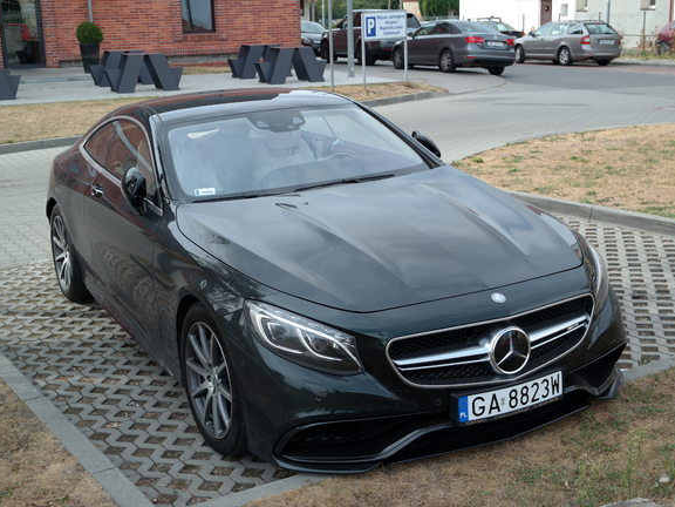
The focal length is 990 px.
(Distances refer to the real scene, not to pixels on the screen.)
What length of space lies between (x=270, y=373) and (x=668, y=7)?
4698 cm

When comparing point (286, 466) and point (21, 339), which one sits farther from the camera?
point (21, 339)

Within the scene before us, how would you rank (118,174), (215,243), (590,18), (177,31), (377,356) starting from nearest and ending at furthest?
(377,356) → (215,243) → (118,174) → (177,31) → (590,18)

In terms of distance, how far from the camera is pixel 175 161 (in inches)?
217

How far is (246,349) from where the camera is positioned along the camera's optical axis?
4.20m

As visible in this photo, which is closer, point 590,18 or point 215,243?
point 215,243

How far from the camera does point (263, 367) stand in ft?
13.6

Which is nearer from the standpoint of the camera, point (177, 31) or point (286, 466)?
point (286, 466)

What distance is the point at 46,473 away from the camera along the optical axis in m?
4.41

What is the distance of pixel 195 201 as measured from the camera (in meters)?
5.27

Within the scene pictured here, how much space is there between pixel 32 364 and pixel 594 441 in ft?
11.1

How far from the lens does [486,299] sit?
167 inches

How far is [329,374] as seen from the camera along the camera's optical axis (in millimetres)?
4055

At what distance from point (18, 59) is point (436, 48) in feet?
41.7

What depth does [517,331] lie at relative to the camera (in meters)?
4.21

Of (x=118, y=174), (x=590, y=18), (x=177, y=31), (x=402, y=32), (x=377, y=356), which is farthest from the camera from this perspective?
(x=590, y=18)

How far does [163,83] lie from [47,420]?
19.3 m

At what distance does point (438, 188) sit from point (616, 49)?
29.8m

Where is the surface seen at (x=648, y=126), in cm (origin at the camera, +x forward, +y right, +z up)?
(1517, 476, 194)

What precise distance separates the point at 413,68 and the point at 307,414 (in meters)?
28.5

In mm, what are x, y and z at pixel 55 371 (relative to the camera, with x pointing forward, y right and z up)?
(5873, -1662, -695)

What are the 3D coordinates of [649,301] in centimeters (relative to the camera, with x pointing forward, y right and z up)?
(673, 212, -32)

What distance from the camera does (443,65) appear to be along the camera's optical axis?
29.5 metres
